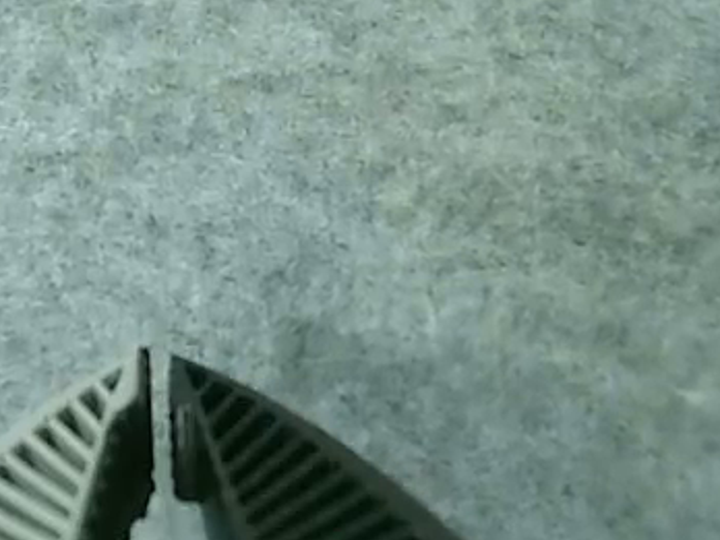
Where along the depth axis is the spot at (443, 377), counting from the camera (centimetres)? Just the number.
19.0
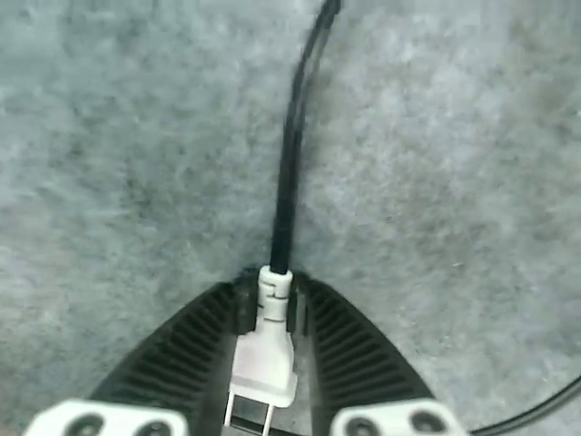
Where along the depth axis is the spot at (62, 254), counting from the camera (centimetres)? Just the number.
12.6
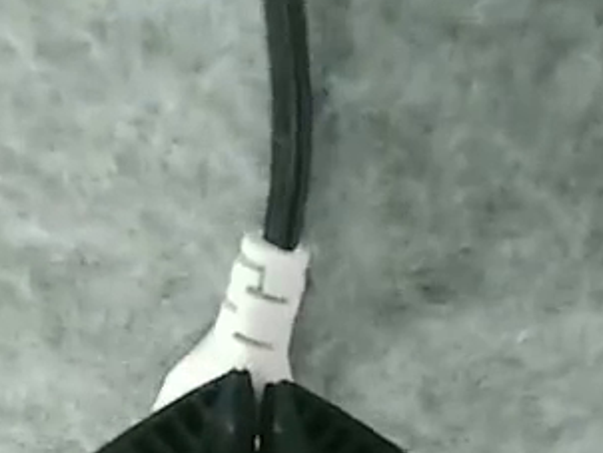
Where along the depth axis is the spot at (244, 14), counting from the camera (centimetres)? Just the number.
12.1
